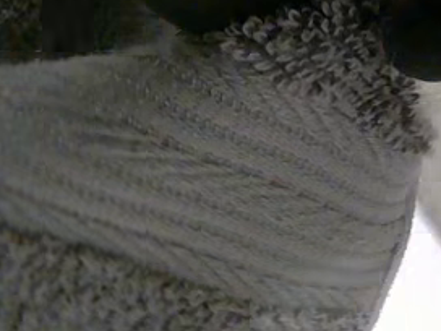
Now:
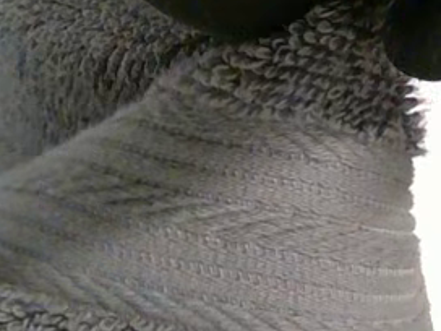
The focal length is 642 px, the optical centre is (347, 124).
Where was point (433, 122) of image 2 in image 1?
hidden
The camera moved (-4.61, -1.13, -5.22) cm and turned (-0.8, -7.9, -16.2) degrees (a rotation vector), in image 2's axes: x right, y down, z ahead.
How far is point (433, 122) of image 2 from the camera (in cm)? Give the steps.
Same point in image 1: hidden, so can't triangulate
Depth ≈ 69.1 cm
